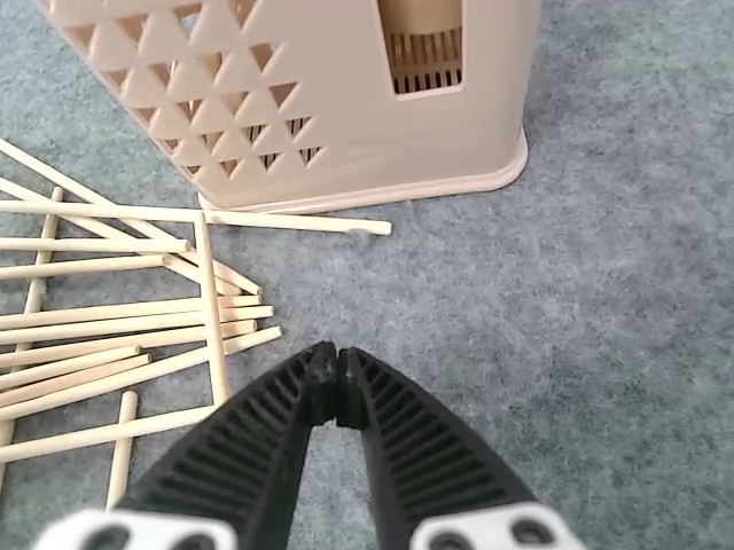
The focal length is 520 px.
Query: Measure the point at (609, 246) to the basket at (344, 103), straight line. Use inches.
Result: I get 4.4 inches.
Query: Estimate, in the real 3D scene, the distance from the point at (60, 303) to the point at (400, 395). Use inches.
Result: Around 7.2 inches.
Query: Which has the larger distance to the camera, the basket at (344, 103) or the point at (60, 303)?
Result: It's the point at (60, 303).
Query: Tell me: the point at (614, 466) or the point at (609, 246), which is nearer the camera?
Result: The point at (614, 466), by the look of it.
Query: Let me check the distance from the point at (311, 181) to the point at (180, 363). Use inches.
Result: approx 3.4 inches
Query: The point at (400, 395) is it farther from camera than the point at (180, 363)? Yes or no?
Result: no
Query: What's the distance from my viewpoint to the point at (473, 154)? Use inches.
Result: About 7.9 inches from the camera.
